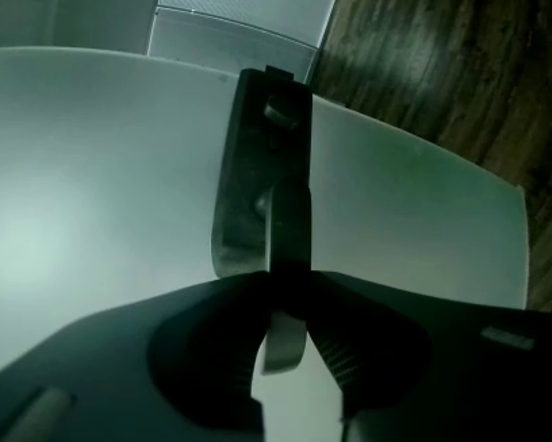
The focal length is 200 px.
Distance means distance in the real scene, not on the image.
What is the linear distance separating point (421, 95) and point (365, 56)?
2.747ft

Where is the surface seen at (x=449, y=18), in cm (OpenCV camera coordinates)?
(103.2, -111.9, 57.5)

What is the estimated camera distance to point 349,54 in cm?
154.8

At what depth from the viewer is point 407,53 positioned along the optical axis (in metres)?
0.924

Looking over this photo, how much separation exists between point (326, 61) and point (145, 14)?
2.478 meters

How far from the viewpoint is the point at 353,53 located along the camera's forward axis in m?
1.483

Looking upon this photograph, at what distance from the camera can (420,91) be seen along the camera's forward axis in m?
0.899

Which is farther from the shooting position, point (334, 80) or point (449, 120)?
point (334, 80)

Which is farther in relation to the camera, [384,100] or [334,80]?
[334,80]

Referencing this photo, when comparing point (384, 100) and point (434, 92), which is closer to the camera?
point (434, 92)

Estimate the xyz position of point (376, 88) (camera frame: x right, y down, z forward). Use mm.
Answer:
(782, -990, 1242)

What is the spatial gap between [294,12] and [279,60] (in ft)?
2.220

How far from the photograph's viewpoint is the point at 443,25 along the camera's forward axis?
2.069 ft

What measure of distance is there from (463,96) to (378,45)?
0.991 m

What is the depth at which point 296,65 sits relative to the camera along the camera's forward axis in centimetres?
230.8

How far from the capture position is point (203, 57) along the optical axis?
2082mm

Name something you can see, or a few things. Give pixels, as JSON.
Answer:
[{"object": "lever", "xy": [284, 206]}, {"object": "lock plate", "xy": [250, 157]}]

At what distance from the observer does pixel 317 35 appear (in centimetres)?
199.7
